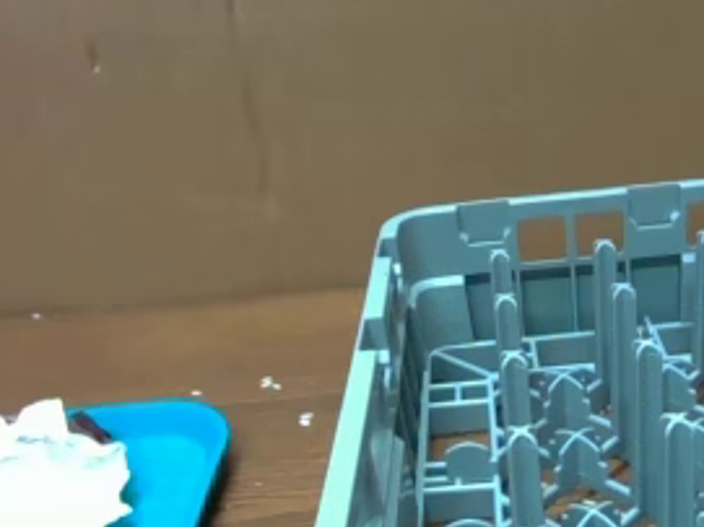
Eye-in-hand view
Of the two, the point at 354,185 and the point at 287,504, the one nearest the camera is the point at 287,504.
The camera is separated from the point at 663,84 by 559 millimetres.
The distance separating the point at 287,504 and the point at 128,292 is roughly 317 millimetres.
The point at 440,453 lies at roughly 420 millimetres from the camera.
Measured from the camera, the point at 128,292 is 681 millimetres away.
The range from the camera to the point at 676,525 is 286 millimetres.
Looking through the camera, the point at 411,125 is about 596 millimetres away.
